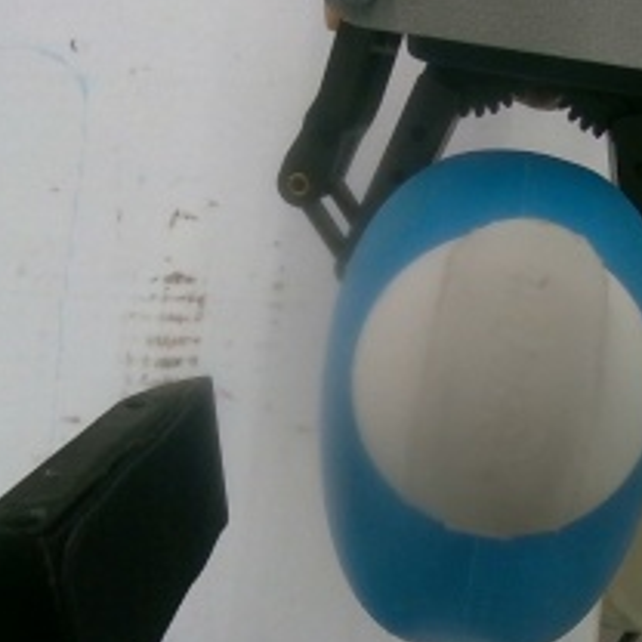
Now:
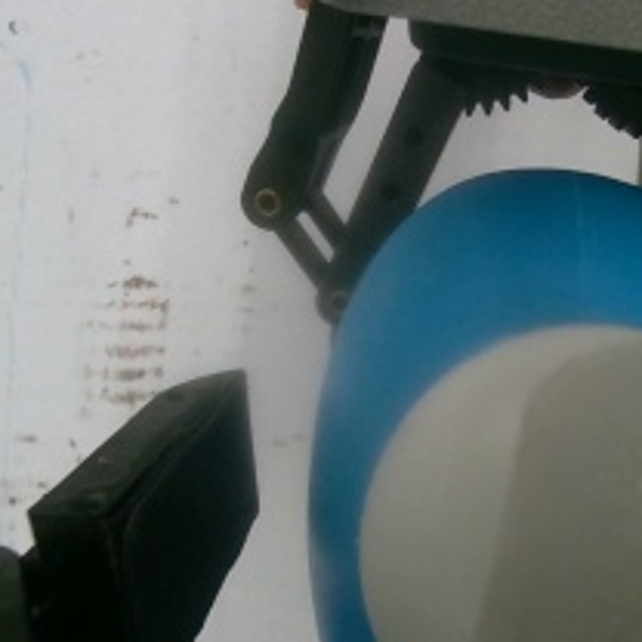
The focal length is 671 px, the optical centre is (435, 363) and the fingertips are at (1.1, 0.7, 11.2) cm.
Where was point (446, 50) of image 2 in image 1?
[448, 61]
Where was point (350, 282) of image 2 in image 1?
[357, 238]
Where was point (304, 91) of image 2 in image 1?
[331, 93]
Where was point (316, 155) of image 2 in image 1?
[338, 148]
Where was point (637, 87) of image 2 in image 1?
[584, 90]
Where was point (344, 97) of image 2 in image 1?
[363, 101]
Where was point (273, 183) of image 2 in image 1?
[303, 169]
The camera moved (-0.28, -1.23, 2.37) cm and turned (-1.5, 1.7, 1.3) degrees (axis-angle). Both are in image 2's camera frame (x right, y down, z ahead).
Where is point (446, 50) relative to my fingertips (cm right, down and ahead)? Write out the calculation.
Same point in image 1: (448, 61)
Lens distortion: small, but there's too little parallax to triangulate reliably
Estimated depth ≈ 10.7 cm
Right of the camera = (x - centre x) · depth / focal length = (446 - 435) · 10.7 / 671 = 0.2 cm
Down from the camera = (y - centre y) · depth / focal length = (50 - 363) · 10.7 / 671 = -5.0 cm
From the fingertips = (right, down, depth) - fingertips = (0.2, -5.0, 10.7) - (1.1, 0.7, 11.2) = (-0.9, -5.7, -0.5) cm
Is that point where the fingertips would close? no
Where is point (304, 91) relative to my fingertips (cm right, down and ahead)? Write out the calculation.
Same point in image 1: (331, 93)
Lens distortion: small, but there's too little parallax to triangulate reliably
Estimated depth ≈ 11.6 cm
Right of the camera = (x - centre x) · depth / focal length = (304 - 435) · 11.6 / 671 = -2.3 cm
Down from the camera = (y - centre y) · depth / focal length = (91 - 363) · 11.6 / 671 = -4.7 cm
From the fingertips = (right, down, depth) - fingertips = (-2.3, -4.7, 11.6) - (1.1, 0.7, 11.2) = (-3.4, -5.4, 0.4) cm
Is that point where the fingertips would close? no
